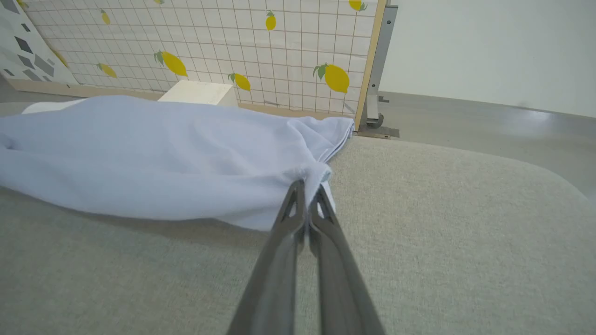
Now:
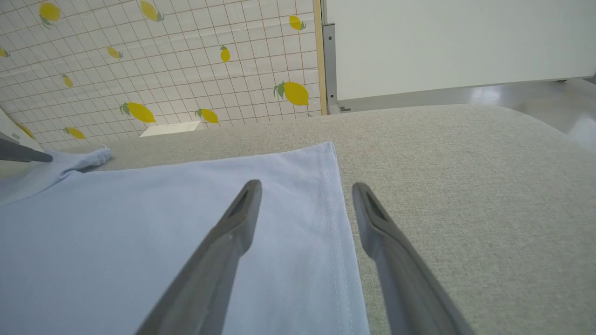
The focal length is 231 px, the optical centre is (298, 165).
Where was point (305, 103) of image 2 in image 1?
[344, 91]
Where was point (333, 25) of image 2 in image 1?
[396, 8]
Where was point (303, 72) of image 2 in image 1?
[350, 58]
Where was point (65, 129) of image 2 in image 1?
[98, 65]
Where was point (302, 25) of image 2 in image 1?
[363, 6]
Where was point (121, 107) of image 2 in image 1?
[155, 54]
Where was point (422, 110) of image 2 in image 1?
[472, 163]
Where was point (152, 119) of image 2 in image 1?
[185, 73]
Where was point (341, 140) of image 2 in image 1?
[378, 188]
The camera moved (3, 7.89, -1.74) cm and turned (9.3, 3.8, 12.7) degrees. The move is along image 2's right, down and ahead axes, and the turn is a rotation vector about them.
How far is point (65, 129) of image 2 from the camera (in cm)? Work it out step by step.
Match in image 1: (98, 65)
Lens distortion: too large to triangulate
Depth by eye ≈ 92.1 cm
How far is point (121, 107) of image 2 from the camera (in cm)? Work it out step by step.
Match in image 1: (155, 54)
Lens distortion: small
With the camera's turn undone = (155, 54) rotated by (-9.3, -3.8, -12.7) degrees = (124, 128)
Parallax in y = 128 − 107 = 21 px
Pixels from centre = 128 − 165 = -37 px
Depth = (focal length × move down − pixels from centre × move ahead) / parallax = (231 × 7.89 − (-37) × (-1.74)) / 21 = (1822.59 − 64.38) / 21 = 1758.21 / 21 = 83.7 cm
